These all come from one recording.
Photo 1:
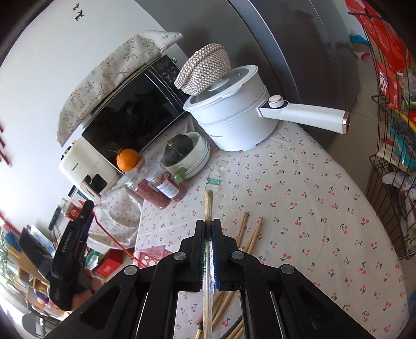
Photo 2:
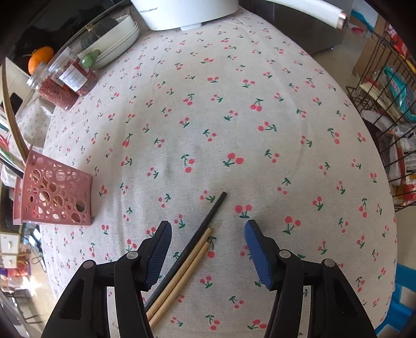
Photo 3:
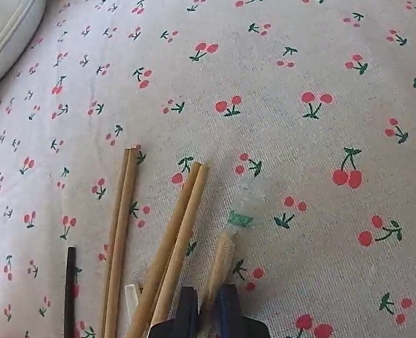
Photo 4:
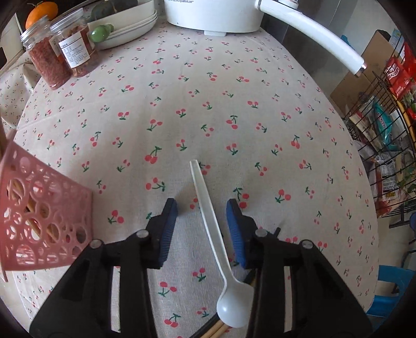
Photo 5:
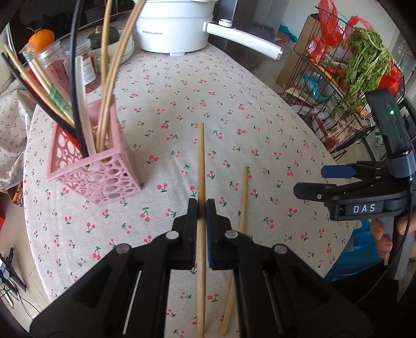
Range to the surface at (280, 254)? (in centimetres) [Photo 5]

Roughly 6.1cm

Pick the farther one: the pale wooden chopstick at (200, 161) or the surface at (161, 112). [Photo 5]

The surface at (161, 112)

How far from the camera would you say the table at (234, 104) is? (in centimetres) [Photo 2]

Roughly 15.0cm

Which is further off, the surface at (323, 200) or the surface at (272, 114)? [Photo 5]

The surface at (272, 114)

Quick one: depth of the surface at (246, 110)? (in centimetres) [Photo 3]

Roughly 14.9cm

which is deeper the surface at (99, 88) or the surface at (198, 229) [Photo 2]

The surface at (99, 88)

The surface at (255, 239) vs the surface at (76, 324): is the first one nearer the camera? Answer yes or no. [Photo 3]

Yes

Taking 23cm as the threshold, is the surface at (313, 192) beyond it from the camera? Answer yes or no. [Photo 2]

No

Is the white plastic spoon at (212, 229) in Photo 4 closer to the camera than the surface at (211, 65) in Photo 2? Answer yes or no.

Yes

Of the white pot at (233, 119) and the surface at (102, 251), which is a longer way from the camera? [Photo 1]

The surface at (102, 251)

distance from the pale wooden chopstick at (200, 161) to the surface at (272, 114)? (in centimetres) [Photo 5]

Roughly 23.0cm

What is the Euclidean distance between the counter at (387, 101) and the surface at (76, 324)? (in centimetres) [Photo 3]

Roughly 19.0cm

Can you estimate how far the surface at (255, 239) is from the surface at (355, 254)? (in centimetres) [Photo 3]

Roughly 4.1cm

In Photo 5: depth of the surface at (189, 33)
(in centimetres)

Roughly 30.9cm

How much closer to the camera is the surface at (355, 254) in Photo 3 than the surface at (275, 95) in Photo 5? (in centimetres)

22.5cm

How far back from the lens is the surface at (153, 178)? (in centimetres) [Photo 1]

Roughly 39.7cm

